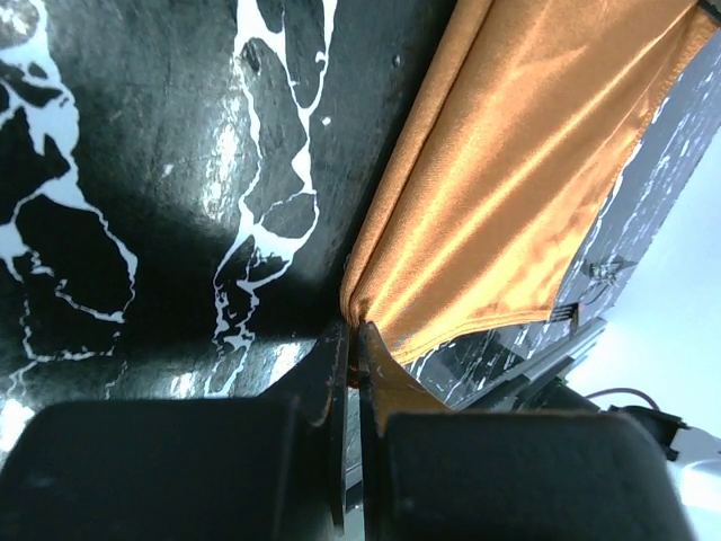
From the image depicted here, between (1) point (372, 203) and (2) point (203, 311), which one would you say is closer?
(2) point (203, 311)

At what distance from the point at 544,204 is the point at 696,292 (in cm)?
62.2

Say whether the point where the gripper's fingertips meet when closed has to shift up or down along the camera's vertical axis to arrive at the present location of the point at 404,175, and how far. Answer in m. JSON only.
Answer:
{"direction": "up", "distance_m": 0.050}

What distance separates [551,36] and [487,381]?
0.254 meters

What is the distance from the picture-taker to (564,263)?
0.963 feet

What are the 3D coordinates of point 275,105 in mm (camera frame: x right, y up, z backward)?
(-19, 37, -94)

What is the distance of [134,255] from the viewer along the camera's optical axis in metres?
0.088

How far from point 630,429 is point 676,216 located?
79.8cm

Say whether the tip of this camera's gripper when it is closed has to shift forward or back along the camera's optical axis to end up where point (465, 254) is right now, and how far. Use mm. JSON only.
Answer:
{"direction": "forward", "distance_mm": 39}

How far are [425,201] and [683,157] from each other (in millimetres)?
522

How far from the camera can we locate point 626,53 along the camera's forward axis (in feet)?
0.684

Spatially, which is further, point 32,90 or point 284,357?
point 284,357

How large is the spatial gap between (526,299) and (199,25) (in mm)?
246

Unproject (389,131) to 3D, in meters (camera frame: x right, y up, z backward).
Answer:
(0.008, 0.041, -0.125)

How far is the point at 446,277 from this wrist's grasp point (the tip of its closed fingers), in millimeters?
54

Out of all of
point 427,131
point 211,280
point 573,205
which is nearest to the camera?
point 211,280

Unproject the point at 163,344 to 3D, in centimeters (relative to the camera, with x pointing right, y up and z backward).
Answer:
(-4.7, -1.6, -10.3)

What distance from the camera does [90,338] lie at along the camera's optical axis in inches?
3.51

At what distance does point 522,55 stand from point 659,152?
34.2cm

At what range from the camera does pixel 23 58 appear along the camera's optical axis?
0.203 ft

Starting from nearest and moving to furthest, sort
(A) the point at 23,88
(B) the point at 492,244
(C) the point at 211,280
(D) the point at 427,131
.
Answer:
(A) the point at 23,88
(C) the point at 211,280
(D) the point at 427,131
(B) the point at 492,244

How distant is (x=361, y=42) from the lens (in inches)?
4.05

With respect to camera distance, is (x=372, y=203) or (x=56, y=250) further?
(x=372, y=203)

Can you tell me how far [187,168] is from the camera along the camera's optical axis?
87mm

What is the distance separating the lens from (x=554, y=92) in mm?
178

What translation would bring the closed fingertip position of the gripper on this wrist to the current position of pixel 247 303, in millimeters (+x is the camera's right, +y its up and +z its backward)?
(-29, 12, 32)

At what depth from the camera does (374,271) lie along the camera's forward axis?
143 mm
